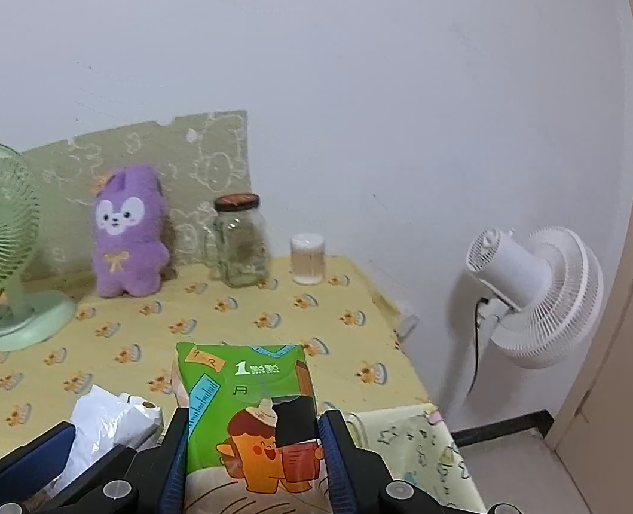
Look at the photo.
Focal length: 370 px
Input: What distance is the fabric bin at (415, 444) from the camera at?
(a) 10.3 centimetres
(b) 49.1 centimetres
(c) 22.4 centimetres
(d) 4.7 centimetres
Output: c
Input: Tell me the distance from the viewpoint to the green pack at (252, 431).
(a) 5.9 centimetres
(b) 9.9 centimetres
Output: b
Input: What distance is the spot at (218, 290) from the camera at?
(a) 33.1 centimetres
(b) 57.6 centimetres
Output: b
